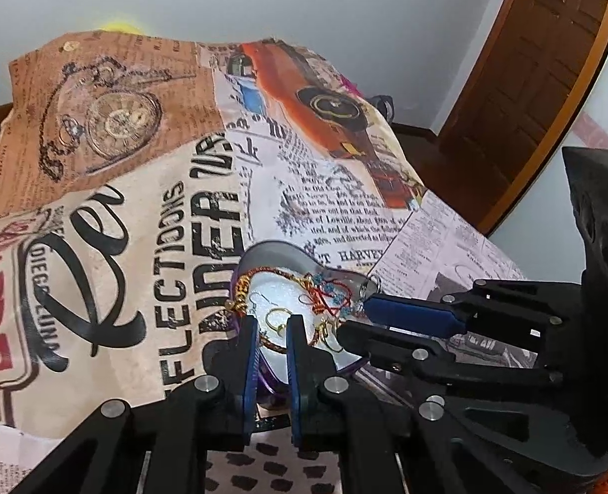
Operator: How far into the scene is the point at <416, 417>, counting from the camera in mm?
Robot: 66 mm.
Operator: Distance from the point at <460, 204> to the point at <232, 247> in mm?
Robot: 1733 mm.
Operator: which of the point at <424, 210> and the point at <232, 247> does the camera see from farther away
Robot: The point at <424, 210>.
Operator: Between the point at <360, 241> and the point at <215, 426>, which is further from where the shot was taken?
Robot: The point at <360, 241>.
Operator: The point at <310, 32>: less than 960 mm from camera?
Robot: No.
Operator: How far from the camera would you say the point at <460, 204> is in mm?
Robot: 1637 mm.
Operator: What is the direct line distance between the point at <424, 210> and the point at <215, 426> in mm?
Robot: 330 mm.
